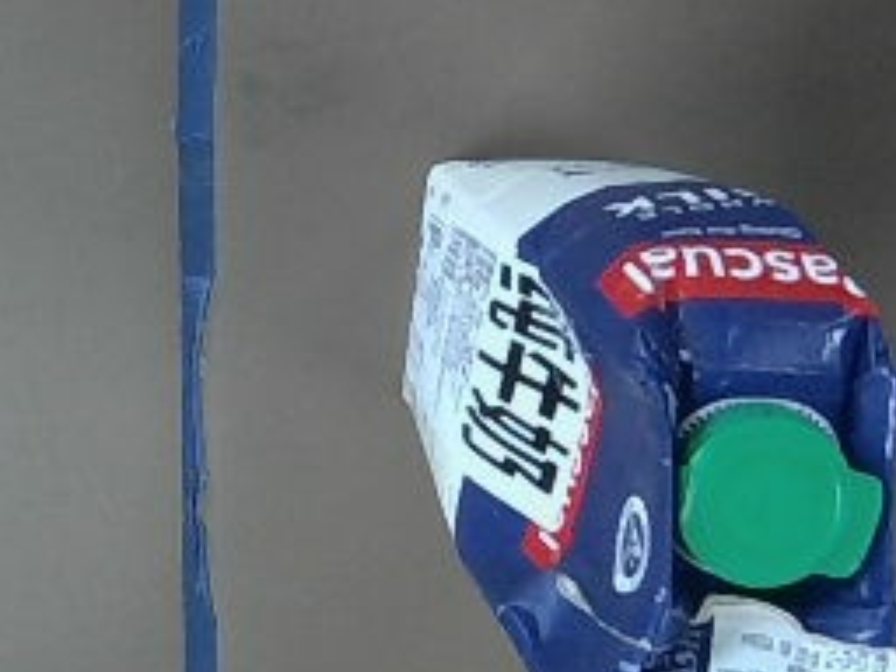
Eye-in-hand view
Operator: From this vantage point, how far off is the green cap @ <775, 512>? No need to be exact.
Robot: It's roughly 28 centimetres from the lens.
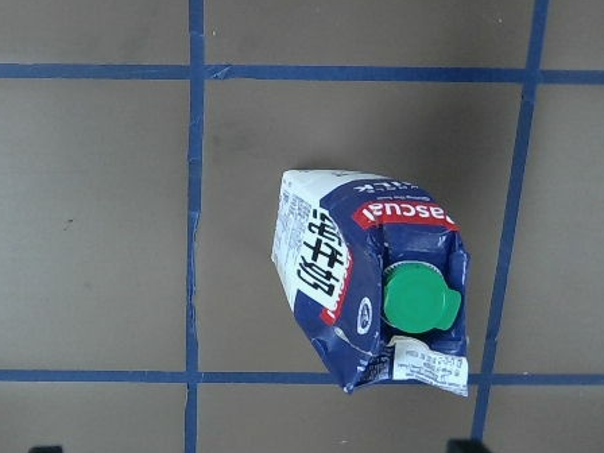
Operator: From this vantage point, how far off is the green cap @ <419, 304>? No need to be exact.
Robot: It's roughly 29 centimetres from the lens.
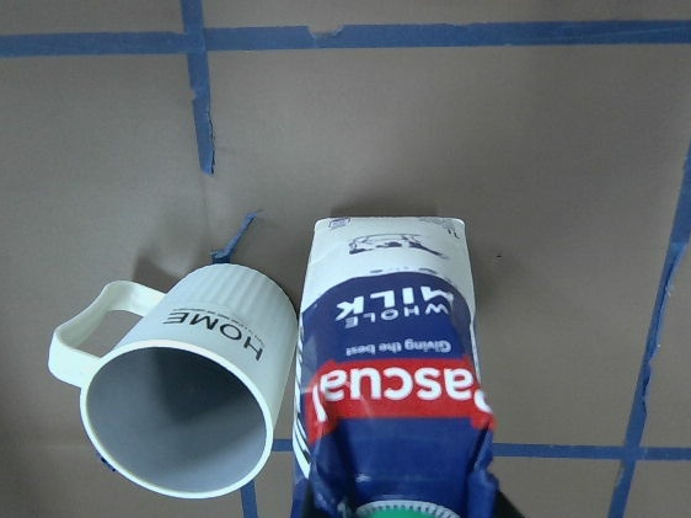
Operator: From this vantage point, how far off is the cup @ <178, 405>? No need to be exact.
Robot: It's roughly 30 centimetres from the lens.
